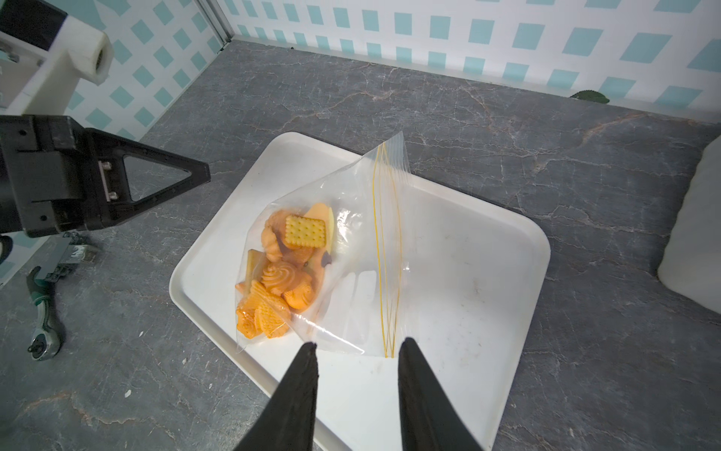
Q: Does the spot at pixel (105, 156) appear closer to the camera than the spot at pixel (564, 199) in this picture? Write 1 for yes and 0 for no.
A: 1
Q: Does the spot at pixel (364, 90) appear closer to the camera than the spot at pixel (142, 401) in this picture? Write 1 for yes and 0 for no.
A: 0
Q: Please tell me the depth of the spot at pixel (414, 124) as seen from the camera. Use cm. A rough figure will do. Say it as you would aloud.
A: thirty-seven centimetres
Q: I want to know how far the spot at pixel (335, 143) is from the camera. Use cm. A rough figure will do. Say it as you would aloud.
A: thirty-nine centimetres
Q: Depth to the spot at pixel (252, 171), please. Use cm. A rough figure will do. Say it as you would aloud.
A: thirty-eight centimetres
